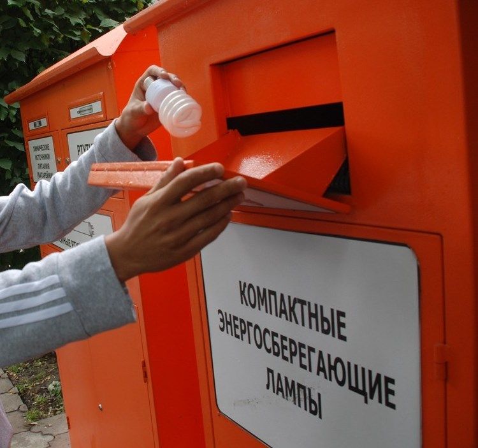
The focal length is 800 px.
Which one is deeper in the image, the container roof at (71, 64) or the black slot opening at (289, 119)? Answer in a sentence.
Of the black slot opening at (289, 119) and the container roof at (71, 64), the more distant from the viewpoint is the container roof.
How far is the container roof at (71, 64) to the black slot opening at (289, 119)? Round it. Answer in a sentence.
Taking depth into account, the container roof at (71, 64) and the black slot opening at (289, 119) are 95cm apart.
